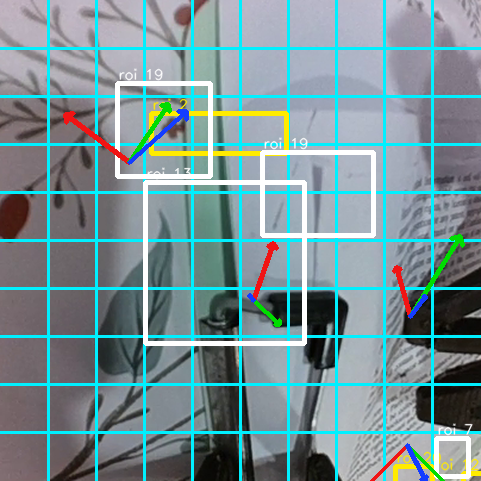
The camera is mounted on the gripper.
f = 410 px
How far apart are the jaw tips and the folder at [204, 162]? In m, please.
0.075
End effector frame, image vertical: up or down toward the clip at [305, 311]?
up
